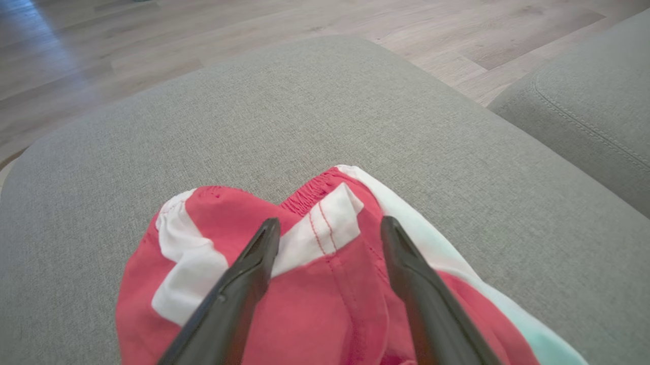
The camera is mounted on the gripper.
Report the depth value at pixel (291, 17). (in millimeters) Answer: Looks like 1382 millimeters.
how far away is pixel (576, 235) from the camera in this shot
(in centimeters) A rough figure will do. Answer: I'd say 17 centimeters.
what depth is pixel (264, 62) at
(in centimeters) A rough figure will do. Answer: About 35 centimeters.
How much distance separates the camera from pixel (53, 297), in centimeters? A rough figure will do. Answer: About 17 centimeters from the camera.
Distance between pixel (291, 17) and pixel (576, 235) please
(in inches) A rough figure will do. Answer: Straight line: 65 inches.
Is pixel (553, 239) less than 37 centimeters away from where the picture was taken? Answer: yes
